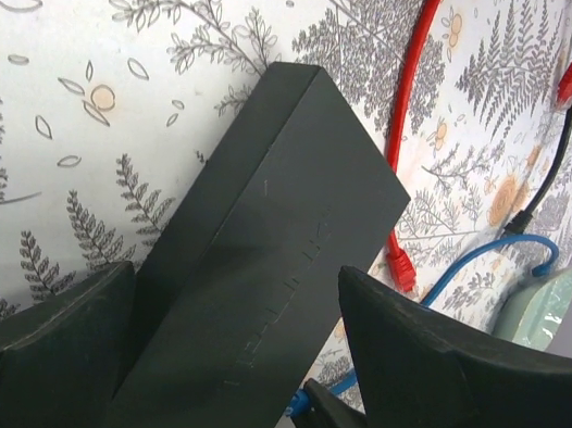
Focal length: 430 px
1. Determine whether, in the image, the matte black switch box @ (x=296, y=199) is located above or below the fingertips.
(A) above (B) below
(A)
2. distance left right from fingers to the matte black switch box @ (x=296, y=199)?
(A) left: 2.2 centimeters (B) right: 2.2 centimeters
(B)
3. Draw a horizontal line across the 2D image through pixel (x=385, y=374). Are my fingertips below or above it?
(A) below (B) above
(B)
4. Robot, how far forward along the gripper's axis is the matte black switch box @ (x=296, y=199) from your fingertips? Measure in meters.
0.025 meters
